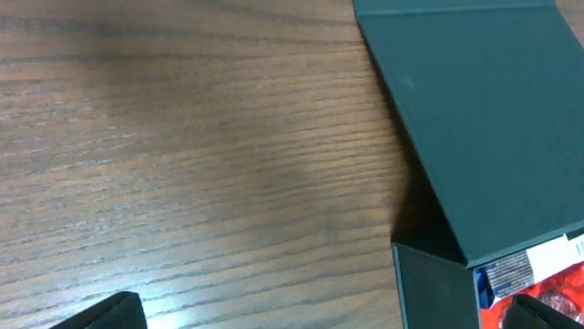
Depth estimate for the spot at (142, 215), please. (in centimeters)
23.4 centimeters
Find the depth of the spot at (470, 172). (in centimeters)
23.1 centimeters
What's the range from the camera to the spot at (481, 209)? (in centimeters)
22.1 centimeters
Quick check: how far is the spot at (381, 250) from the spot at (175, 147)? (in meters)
0.160 meters
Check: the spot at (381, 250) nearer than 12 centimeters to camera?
no
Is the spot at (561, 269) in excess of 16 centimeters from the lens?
yes
